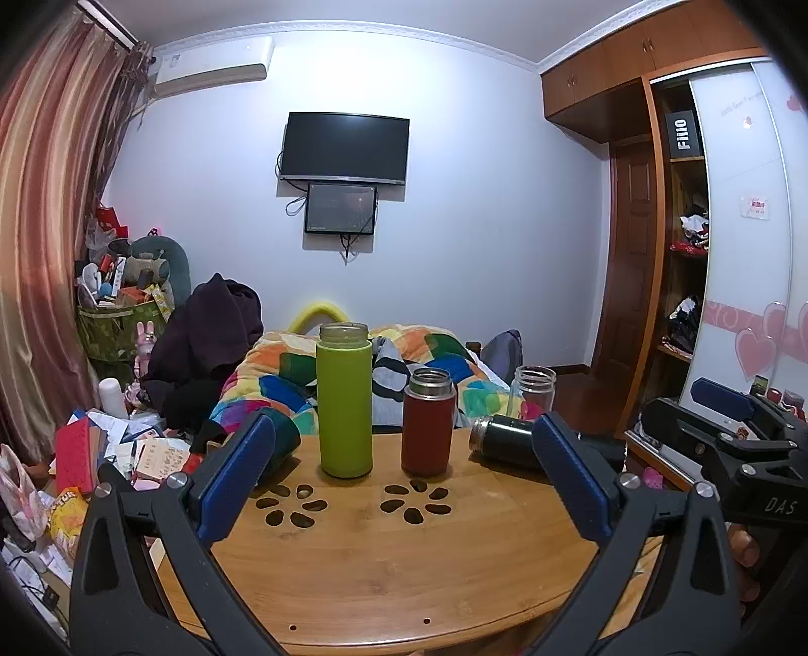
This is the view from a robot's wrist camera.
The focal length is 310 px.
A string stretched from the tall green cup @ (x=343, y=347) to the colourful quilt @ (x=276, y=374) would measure 24 inches.
